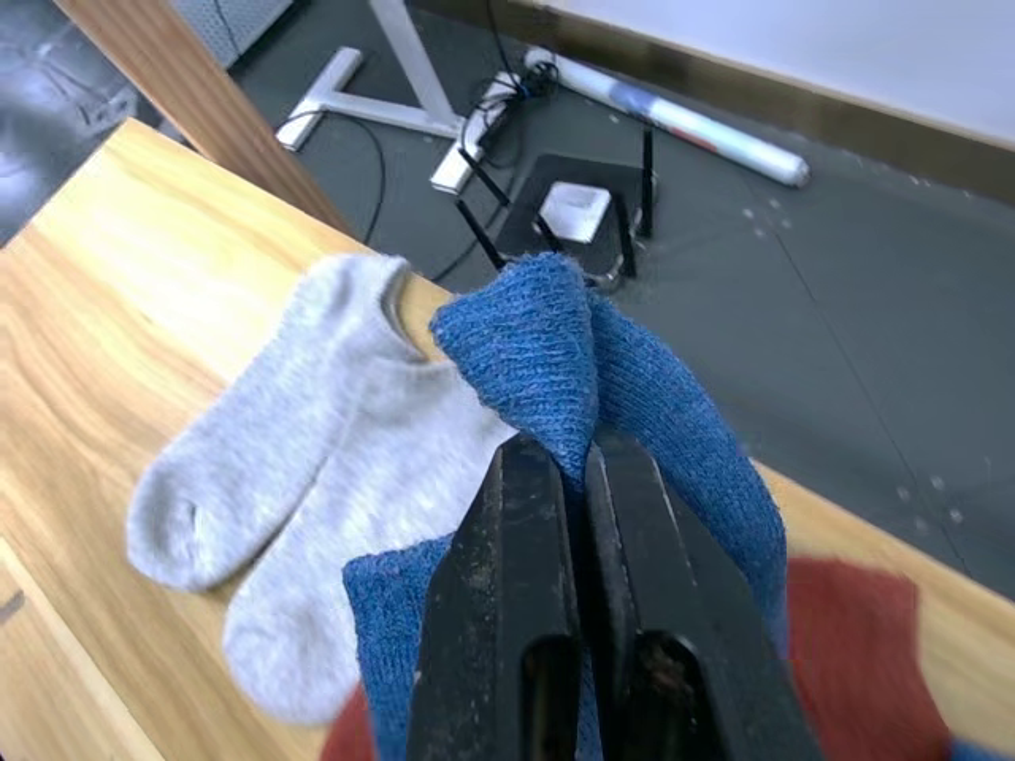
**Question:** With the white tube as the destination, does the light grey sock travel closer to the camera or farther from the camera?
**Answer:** Farther.

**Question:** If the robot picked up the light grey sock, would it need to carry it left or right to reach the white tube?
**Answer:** Right.

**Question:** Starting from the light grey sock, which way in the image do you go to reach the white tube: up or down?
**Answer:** Up.

